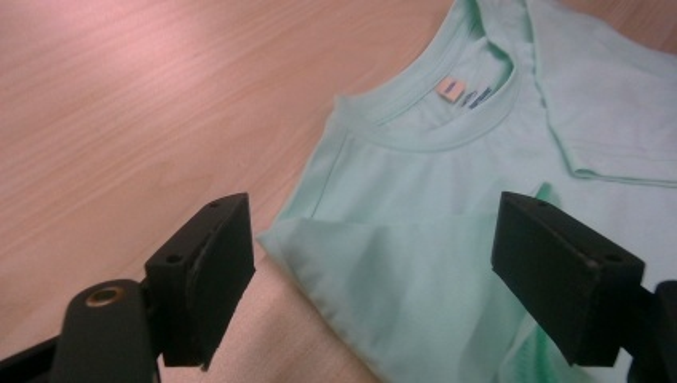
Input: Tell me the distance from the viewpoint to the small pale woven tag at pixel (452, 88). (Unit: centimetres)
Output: 20.0
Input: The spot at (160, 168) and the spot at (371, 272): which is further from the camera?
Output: spot at (160, 168)
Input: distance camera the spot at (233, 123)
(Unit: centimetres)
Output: 17.9
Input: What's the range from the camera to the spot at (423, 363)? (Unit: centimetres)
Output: 12.7
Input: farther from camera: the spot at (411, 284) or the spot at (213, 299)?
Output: spot at (411, 284)
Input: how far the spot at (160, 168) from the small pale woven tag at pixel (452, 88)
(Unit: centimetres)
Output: 16.2
